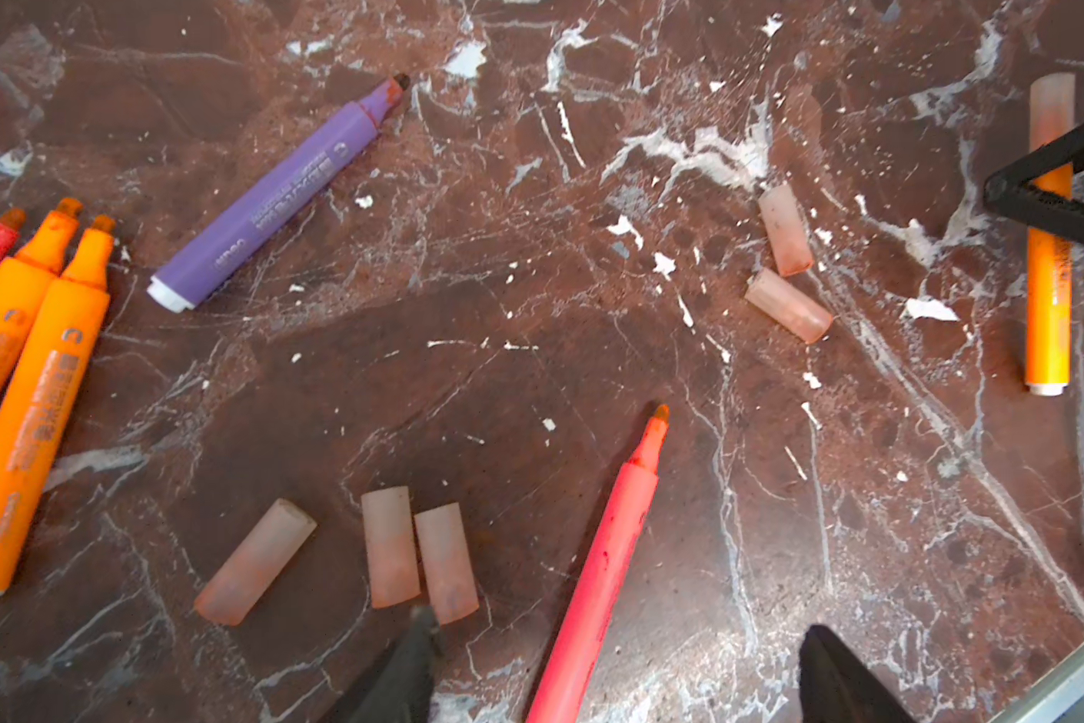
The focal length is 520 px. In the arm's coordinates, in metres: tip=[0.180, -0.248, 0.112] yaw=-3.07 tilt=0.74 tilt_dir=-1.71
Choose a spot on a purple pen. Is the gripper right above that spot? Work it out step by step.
Purple pen: at (256, 215)
Where the gripper would land: (557, 583)
Gap right in the image: about -0.115 m
Gap up in the image: about 0.124 m
Image right, in the arm's axes = (cos(yaw), sin(yaw)) = (cos(-3.07), sin(-3.07)) = (-0.997, -0.072)
Image up, in the arm's axes = (-sin(yaw), cos(yaw)) = (0.072, -0.997)
Move = gap right * image right + gap up * image up = -0.115 * (-0.997, -0.072) + 0.124 * (0.072, -0.997) = (0.124, -0.115) m
Target = tip + move = (0.180, -0.248) + (0.124, -0.115) = (0.304, -0.363) m
Length of the move = sqrt(0.124^2 + (-0.115)^2) = 0.169 m
Lined up (within 0.02 m)? 0.169 >= 0.02, so no
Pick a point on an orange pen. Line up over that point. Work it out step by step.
Orange pen: at (57, 331)
Where the gripper would land: (557, 583)
Gap right in the image: about -0.170 m
Gap up in the image: about 0.080 m
Image right, in the arm's axes = (cos(yaw), sin(yaw)) = (cos(-3.07), sin(-3.07)) = (-0.997, -0.072)
Image up, in the arm's axes = (-sin(yaw), cos(yaw)) = (0.072, -0.997)
Move = gap right * image right + gap up * image up = -0.170 * (-0.997, -0.072) + 0.080 * (0.072, -0.997) = (0.175, -0.068) m
Target = tip + move = (0.180, -0.248) + (0.175, -0.068) = (0.355, -0.316) m
Length of the move = sqrt(0.175^2 + (-0.068)^2) = 0.188 m
Lined up to begin with (within 0.02 m)? 0.188 >= 0.02, so no
